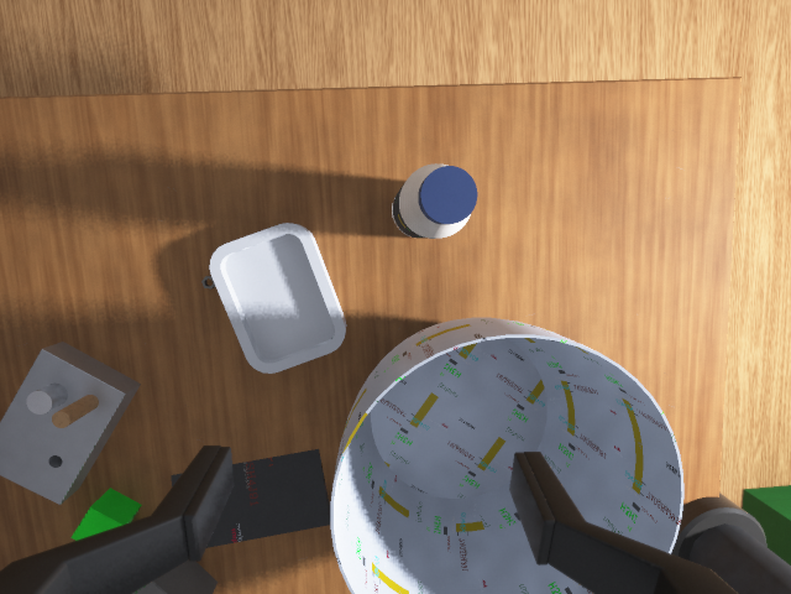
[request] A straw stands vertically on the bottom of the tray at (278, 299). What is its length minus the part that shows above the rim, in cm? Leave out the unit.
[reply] 1.2
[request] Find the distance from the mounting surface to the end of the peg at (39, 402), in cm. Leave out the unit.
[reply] 1.7
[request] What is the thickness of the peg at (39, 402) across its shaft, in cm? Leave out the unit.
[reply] 1.8
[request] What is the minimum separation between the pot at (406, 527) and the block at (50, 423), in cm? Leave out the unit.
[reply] 17.6
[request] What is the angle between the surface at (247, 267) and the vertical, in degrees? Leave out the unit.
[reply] 90
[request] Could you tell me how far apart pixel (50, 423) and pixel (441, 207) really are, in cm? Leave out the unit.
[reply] 34.2
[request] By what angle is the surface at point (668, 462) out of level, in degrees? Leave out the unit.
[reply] 90
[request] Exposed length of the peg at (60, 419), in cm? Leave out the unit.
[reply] 3.4
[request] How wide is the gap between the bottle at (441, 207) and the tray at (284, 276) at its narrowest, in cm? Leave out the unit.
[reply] 6.5
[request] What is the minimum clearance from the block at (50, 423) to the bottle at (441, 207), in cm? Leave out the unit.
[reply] 24.7
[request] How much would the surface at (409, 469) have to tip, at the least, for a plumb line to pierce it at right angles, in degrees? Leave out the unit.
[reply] 0
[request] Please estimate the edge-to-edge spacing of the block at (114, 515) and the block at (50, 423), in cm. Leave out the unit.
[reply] 2.1
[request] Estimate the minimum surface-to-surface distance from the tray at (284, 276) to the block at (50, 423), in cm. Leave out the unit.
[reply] 9.4
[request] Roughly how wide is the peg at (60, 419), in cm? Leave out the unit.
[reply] 1.2
